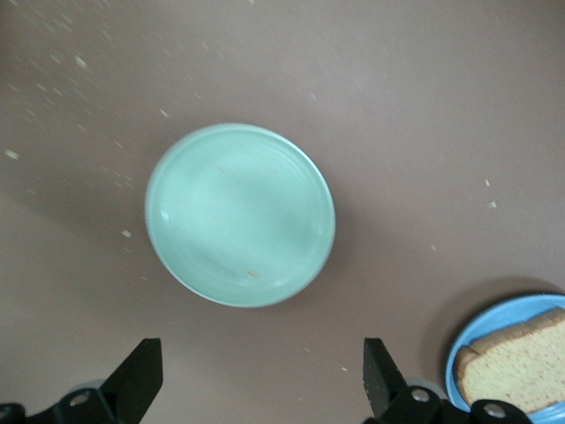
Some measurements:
Suppose someone nudged the slice near [515, 366] farther from the gripper. In the camera's view, would it shift right or left?
Answer: right
The slice near [515, 366] would end up on which side, left or right, if the picture were turned through 360°?
Answer: right
